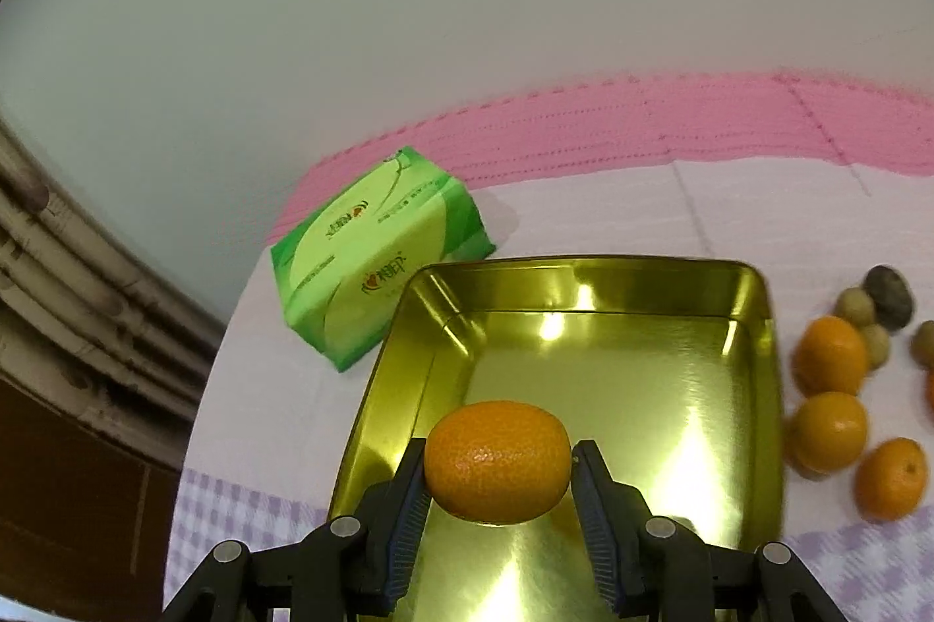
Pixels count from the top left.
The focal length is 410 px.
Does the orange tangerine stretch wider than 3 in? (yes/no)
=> no
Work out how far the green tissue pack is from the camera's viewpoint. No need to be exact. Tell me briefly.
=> About 9 in.
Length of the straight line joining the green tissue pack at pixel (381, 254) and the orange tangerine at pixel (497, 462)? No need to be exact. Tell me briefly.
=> Straight line: 6 in.
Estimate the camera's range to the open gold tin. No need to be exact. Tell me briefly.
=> About 6 in.
